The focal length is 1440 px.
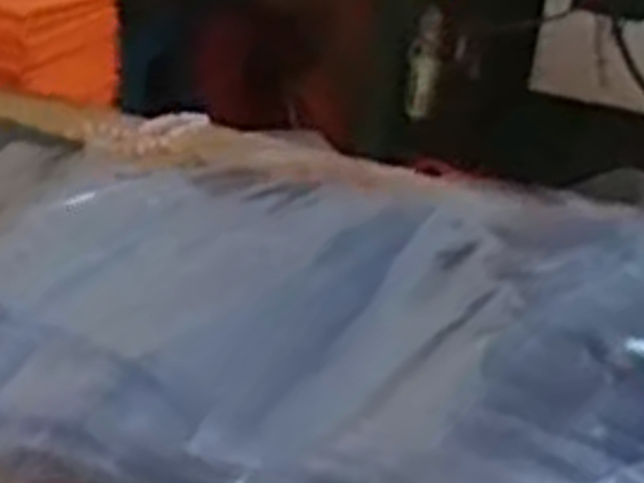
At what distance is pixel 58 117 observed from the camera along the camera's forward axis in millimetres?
1016

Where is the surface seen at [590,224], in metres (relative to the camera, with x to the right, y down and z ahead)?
(0.147, -0.008, 0.849)

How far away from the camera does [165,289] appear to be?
28.91 inches

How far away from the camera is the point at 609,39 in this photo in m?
2.786

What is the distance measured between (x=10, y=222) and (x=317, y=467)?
26.8cm

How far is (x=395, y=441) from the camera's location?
595 mm

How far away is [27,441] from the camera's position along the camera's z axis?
613 millimetres

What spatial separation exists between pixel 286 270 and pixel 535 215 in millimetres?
191

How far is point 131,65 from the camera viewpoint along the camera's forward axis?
2882 mm

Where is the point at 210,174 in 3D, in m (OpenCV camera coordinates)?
(-0.074, -0.044, 0.957)

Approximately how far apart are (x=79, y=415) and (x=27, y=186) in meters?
0.245

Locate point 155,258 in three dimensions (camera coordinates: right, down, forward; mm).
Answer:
(-90, 9, 776)

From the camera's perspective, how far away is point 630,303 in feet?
2.463

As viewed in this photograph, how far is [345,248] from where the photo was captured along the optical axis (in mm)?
790

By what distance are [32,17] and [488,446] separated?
1.747 meters

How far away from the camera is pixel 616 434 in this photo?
0.630 metres

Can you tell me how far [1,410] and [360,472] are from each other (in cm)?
16.4
